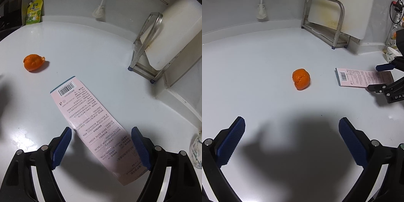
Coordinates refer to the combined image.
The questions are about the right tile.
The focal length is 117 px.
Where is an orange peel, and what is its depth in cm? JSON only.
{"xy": [301, 79], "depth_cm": 20.6}
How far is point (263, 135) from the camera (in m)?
0.155
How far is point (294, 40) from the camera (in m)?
0.393
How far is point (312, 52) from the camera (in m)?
0.341
